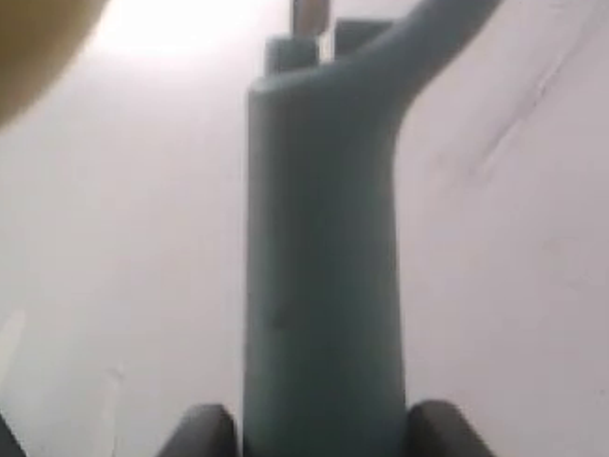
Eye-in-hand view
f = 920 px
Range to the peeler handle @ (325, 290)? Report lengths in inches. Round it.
4 inches
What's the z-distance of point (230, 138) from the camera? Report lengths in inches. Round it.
15 inches
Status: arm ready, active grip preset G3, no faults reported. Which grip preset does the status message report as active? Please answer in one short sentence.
The active grip preset is G3.
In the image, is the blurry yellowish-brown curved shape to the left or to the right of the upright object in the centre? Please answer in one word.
Left
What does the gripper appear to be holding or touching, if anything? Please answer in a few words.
A grey-green handle with a forked top
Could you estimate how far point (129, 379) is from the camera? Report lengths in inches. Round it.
16 inches
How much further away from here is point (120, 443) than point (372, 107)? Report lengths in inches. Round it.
12 inches
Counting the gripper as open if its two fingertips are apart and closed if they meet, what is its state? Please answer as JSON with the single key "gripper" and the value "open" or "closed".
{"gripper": "open"}
